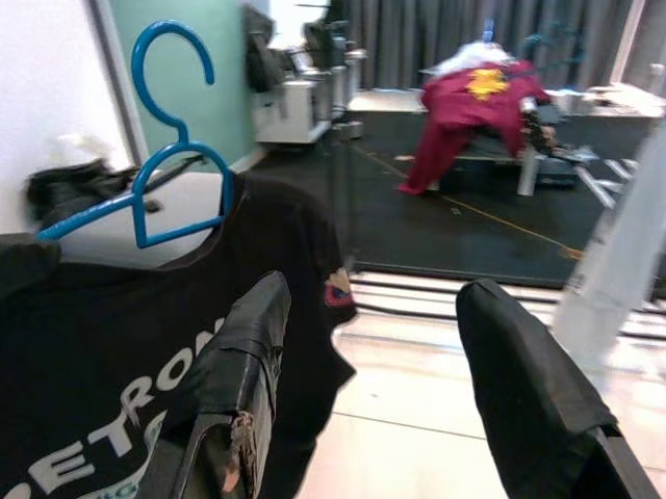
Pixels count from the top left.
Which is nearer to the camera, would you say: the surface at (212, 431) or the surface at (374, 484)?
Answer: the surface at (212, 431)
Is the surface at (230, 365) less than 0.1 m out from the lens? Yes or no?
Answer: yes
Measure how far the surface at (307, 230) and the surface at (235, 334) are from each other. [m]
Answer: about 0.282 m
